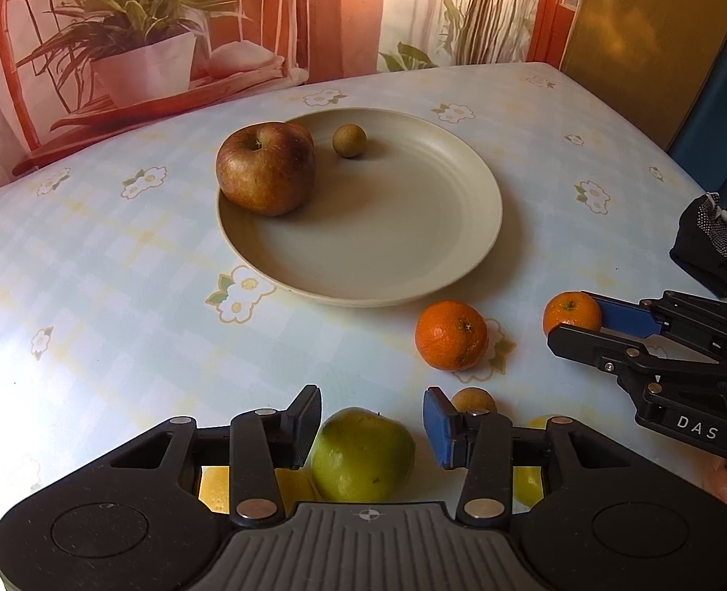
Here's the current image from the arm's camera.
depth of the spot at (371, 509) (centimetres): 6
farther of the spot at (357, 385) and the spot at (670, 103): spot at (670, 103)
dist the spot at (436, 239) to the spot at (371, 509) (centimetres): 22
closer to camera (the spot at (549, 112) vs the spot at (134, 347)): spot at (134, 347)
